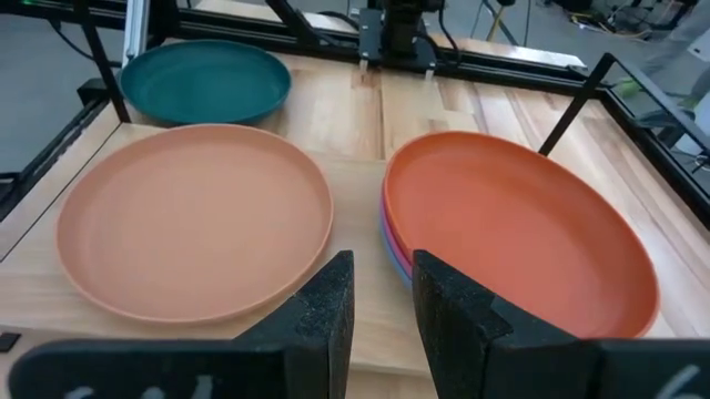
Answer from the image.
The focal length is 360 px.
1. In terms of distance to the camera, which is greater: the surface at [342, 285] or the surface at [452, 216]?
The surface at [452, 216]
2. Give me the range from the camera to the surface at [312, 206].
29.0 cm
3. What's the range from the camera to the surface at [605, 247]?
27.2 cm
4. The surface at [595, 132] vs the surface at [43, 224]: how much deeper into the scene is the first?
29.1 cm
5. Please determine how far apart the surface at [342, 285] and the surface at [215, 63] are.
49.8 cm
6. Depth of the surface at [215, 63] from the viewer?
49.2 cm
